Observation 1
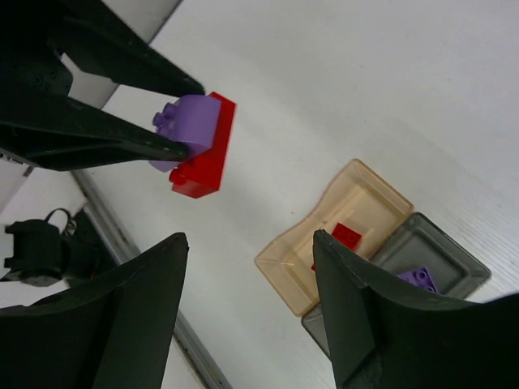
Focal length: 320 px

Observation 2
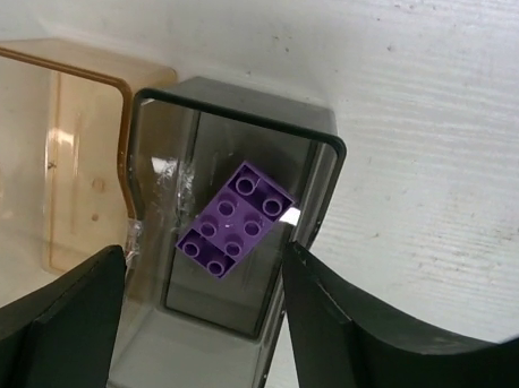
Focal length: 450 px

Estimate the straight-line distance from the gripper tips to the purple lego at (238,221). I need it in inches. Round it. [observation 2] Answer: 3 in
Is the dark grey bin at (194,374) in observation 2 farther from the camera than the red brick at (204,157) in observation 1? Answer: yes
